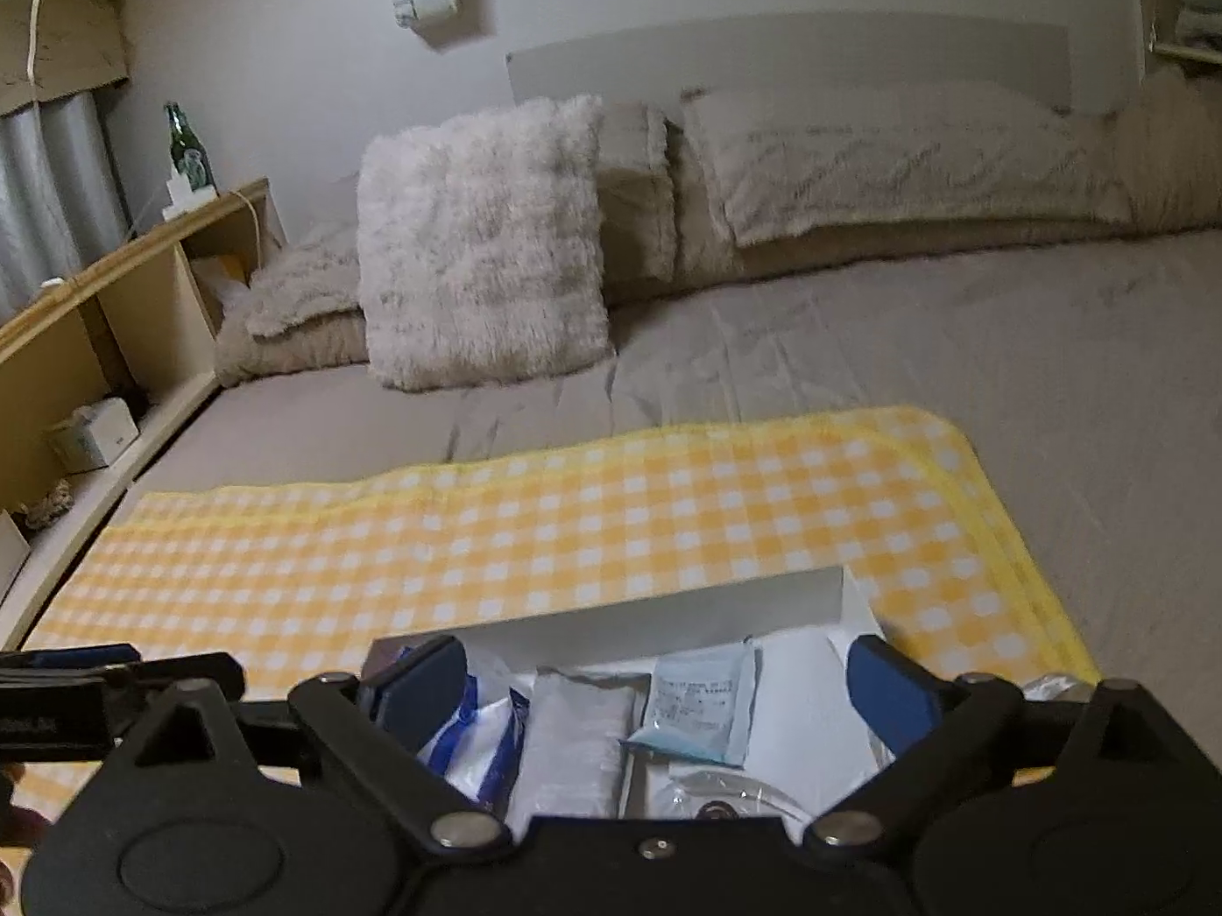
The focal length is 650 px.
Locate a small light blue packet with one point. (702,706)
